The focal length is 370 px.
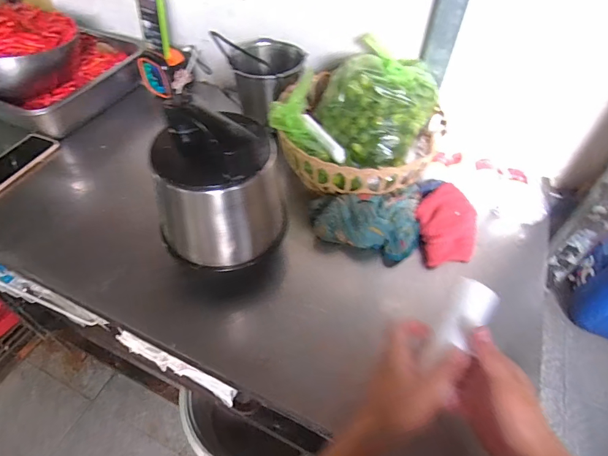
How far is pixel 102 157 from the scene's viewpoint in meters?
0.895

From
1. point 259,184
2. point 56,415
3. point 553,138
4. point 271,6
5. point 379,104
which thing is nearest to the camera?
point 259,184

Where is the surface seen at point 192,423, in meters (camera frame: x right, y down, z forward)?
(-0.287, 0.502, 0.955)

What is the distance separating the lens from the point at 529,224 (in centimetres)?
64.6

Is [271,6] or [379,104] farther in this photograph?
[271,6]

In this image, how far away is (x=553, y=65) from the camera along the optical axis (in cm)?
69.4

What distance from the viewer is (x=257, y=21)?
832 mm

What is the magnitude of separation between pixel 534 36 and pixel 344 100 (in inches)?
15.55

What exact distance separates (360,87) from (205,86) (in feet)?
1.629

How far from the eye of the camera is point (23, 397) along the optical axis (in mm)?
1339

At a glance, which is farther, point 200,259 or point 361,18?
point 361,18

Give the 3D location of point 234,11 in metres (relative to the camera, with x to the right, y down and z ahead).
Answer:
(-0.153, -0.475, 0.817)

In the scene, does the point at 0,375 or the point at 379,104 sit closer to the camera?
the point at 379,104

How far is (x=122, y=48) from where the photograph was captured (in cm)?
90.3

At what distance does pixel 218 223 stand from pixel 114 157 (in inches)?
22.07

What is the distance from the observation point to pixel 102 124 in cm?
87.0

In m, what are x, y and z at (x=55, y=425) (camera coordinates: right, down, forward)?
(-0.878, 0.696, 1.297)

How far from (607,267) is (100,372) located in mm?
1950

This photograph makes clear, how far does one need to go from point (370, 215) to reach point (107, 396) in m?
1.297

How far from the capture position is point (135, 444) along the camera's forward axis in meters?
1.278

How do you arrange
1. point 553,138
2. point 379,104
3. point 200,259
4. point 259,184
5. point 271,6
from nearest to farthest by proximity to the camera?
point 259,184
point 200,259
point 379,104
point 553,138
point 271,6

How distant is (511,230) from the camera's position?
2.182ft

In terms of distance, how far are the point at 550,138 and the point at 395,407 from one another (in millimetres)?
633
